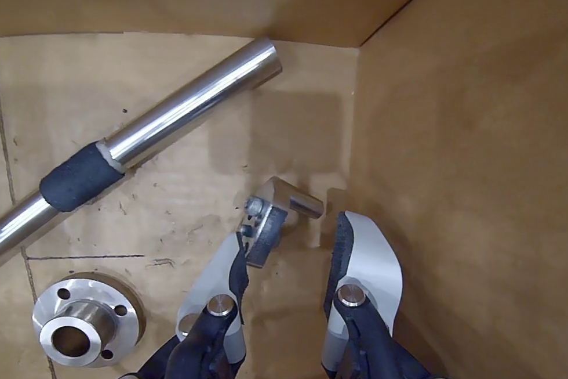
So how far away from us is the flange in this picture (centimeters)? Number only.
14
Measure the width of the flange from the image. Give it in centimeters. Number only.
6
